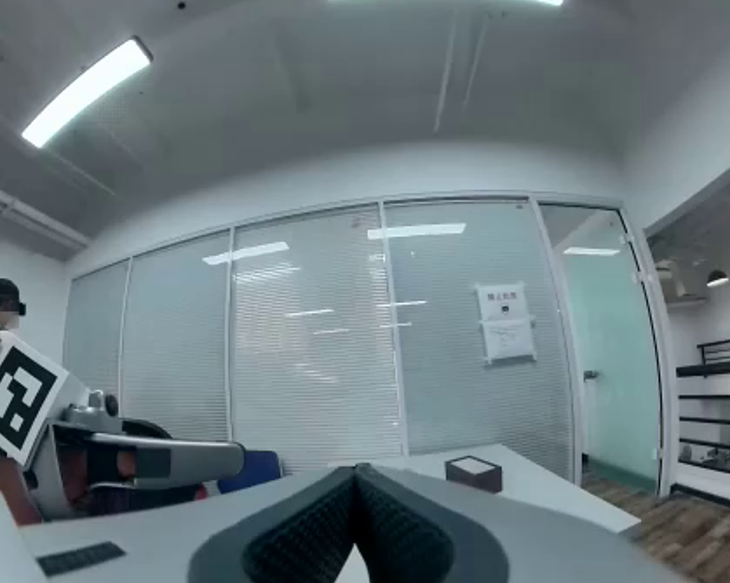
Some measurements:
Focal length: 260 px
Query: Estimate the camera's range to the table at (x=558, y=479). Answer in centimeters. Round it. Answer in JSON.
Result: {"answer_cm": 71}
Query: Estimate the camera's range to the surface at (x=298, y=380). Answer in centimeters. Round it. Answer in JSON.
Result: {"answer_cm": 152}
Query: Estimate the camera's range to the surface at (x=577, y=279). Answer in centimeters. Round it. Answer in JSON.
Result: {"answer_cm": 169}
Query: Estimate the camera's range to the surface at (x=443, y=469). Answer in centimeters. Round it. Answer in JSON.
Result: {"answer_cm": 104}
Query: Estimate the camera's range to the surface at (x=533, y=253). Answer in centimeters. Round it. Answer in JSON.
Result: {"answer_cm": 170}
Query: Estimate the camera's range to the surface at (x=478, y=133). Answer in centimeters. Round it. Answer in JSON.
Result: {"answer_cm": 208}
